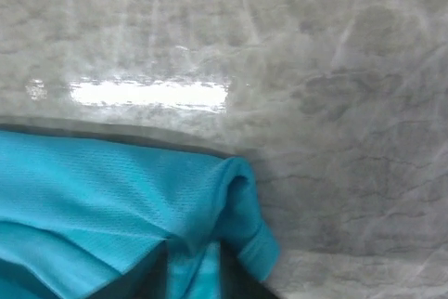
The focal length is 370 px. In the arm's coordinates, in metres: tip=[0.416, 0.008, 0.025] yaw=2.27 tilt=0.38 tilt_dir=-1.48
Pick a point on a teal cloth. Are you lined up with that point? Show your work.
Teal cloth: pixel (19, 222)
Going straight down, the gripper lands at: (192, 249)
Error right in the image: about -0.082 m
Error up in the image: about -0.003 m
Image right, in the arm's axes = (cos(yaw), sin(yaw)) = (cos(2.27), sin(2.27)) = (-0.644, 0.765)
Image up, in the arm's axes = (-sin(yaw), cos(yaw)) = (-0.765, -0.644)
Move = error right * image right + error up * image up = -0.082 * (-0.644, 0.765) + (-0.003) * (-0.765, -0.644) = (0.055, -0.061) m
Goal = tip + move = (0.416, 0.008) + (0.055, -0.061) = (0.471, -0.053) m
Length of the move = sqrt(0.055^2 + (-0.061)^2) = 0.082 m
Lined up (within 0.02 m)? 0.082 >= 0.02, so no
